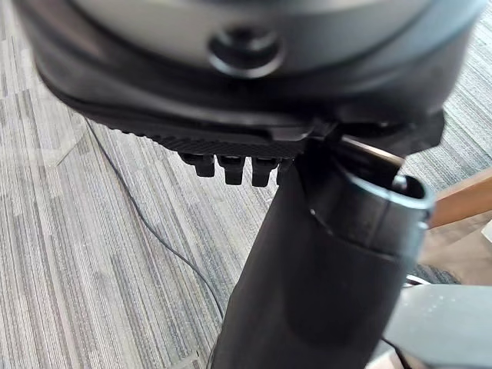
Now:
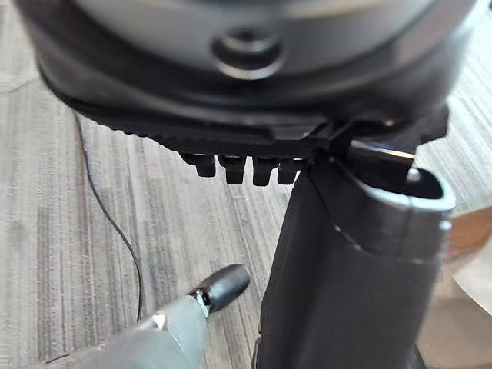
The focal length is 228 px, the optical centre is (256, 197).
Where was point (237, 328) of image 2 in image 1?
hidden
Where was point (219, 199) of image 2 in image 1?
[253, 207]
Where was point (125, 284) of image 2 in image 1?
[196, 302]
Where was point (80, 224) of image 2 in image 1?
[146, 260]
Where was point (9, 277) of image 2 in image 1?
[105, 318]
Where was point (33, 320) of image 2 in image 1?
[133, 349]
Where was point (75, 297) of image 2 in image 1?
[160, 322]
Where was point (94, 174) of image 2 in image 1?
[144, 214]
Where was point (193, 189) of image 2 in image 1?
[227, 204]
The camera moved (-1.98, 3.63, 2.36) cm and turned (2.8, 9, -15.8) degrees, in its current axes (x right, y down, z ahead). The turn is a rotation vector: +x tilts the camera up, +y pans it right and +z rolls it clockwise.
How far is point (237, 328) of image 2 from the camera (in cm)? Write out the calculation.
Match in image 1: hidden, so can't triangulate
Estimated depth: about 53.5 cm
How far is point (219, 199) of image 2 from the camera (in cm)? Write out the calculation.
Match in image 1: (253, 207)
Lens distortion: small
With the camera's turn undone = (253, 207) rotated by (-2.8, -9, 15.8) degrees = (213, 212)
Parallax in y = 212 - 199 = 13 px
Pixels from centre = 212 - 197 = 15 px
Depth = (focal length * move down - pixels from centre * move ahead) / parallax = (228 * 3.63 - 15 * 2.36) / 13 = (827.64 - 35.4) / 13 = 792.24 / 13 = 60.9 cm
